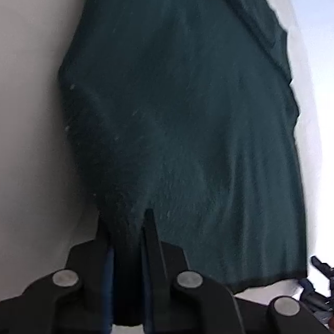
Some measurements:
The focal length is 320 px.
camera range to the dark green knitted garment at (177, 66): 0.224 metres
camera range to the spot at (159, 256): 0.096 metres
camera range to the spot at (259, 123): 0.344 metres
